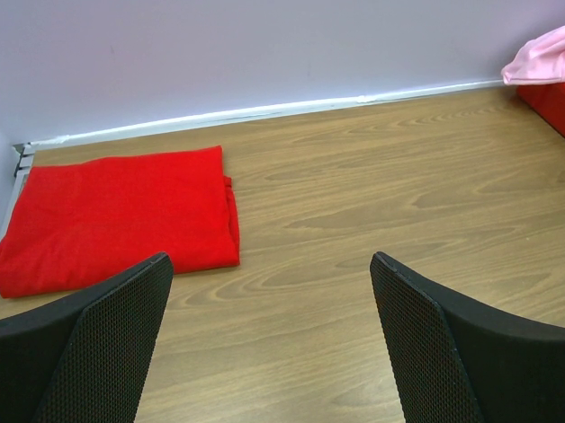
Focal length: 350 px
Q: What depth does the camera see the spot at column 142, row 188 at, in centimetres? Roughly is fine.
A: around 49 centimetres
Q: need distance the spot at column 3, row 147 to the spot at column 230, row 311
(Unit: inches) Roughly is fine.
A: around 19 inches
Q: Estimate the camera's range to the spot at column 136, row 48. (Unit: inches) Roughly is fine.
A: around 20 inches
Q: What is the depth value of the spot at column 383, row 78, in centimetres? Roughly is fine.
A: around 65 centimetres
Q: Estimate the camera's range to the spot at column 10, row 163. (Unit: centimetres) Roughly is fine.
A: around 57 centimetres
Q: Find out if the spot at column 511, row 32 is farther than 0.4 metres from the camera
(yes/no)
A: yes
